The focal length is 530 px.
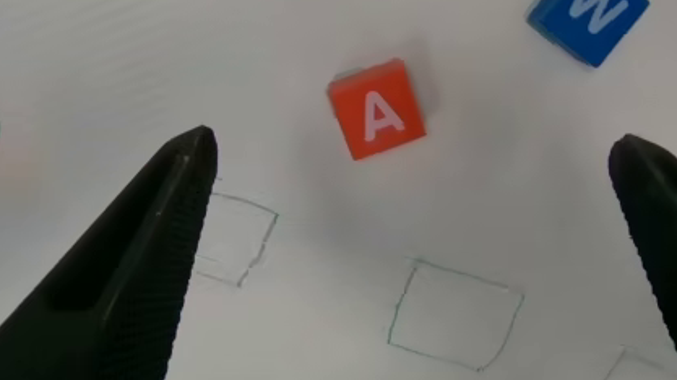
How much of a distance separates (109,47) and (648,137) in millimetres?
220

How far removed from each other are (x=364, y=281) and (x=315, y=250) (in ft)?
0.089

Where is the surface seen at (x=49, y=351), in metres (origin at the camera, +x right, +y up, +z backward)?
(-0.038, -0.021, -0.072)

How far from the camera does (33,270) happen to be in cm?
23.1

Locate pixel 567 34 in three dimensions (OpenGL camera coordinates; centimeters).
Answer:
(8.3, 5.6, -18.4)

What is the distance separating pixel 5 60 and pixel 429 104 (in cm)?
16.0

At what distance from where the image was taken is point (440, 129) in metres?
0.212

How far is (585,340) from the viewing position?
25.7 cm

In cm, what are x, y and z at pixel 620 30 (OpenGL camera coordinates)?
(10.3, 5.8, -18.2)

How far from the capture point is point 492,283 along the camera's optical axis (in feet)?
0.793

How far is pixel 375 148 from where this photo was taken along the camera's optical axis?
198 millimetres

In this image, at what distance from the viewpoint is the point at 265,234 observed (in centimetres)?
22.8

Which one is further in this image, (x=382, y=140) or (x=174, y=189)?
(x=382, y=140)

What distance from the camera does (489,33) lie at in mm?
197

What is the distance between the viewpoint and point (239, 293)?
23.9 cm

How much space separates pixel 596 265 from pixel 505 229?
50 mm

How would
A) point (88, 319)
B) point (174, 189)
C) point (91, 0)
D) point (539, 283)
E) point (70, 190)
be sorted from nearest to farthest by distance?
point (88, 319), point (174, 189), point (91, 0), point (70, 190), point (539, 283)

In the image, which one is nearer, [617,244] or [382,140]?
[382,140]

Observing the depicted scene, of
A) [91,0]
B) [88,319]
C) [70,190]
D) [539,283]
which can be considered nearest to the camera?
[88,319]

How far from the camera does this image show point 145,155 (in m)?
0.212

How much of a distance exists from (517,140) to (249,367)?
0.532 feet

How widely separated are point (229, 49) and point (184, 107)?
29 millimetres

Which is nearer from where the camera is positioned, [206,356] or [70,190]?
[70,190]
